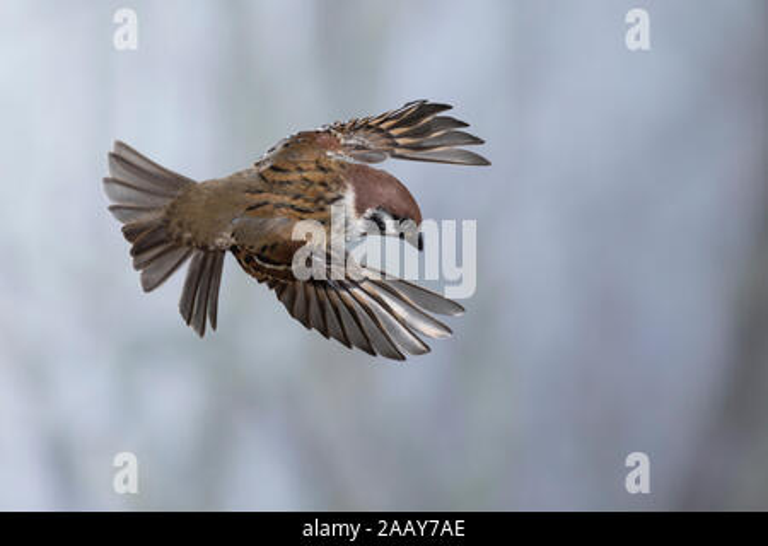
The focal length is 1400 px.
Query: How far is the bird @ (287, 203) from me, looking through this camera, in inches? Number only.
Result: 21.3
